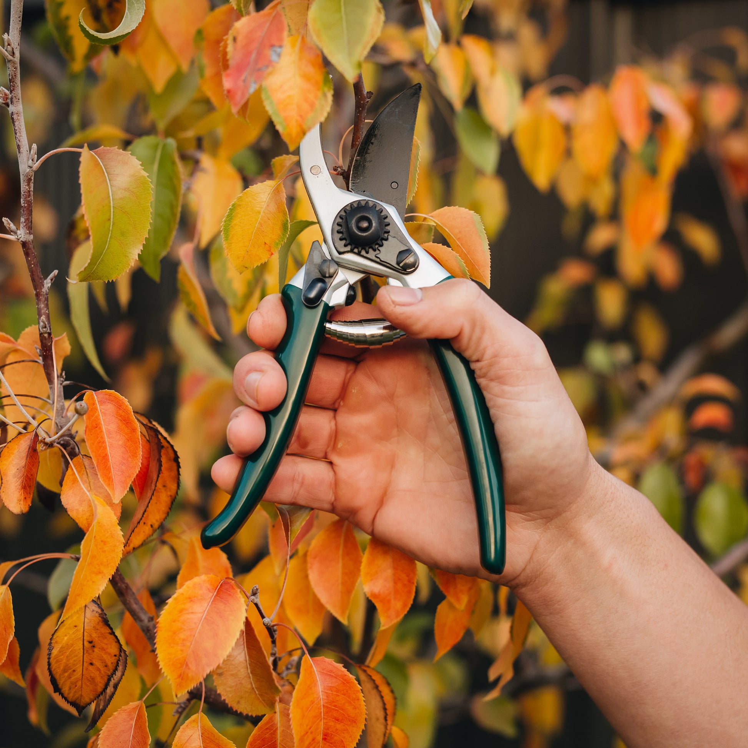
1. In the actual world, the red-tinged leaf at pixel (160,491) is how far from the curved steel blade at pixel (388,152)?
171 mm.
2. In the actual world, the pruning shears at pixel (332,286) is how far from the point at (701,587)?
225 mm.
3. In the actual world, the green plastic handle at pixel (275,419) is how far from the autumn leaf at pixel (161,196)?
113 mm.
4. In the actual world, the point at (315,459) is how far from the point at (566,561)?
127 mm.
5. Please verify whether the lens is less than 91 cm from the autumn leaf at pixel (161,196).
Yes.
